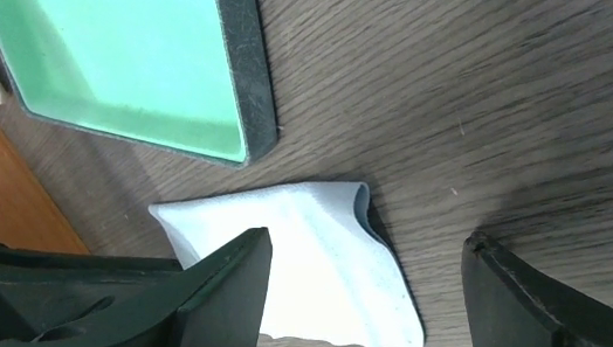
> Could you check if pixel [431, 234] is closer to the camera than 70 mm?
nope
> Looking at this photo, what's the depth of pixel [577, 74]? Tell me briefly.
About 107 mm from the camera.
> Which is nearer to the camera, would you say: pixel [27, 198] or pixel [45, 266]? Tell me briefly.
Pixel [45, 266], it seems.
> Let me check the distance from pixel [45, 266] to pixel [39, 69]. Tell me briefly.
Somewhere around 98 mm.
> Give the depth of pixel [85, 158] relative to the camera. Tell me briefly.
About 291 mm.
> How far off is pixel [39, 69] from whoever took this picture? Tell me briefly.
Roughly 267 mm from the viewpoint.
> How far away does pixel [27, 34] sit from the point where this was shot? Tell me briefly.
The depth is 262 mm.
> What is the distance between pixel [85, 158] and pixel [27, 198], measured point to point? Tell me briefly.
About 81 mm, straight-line.
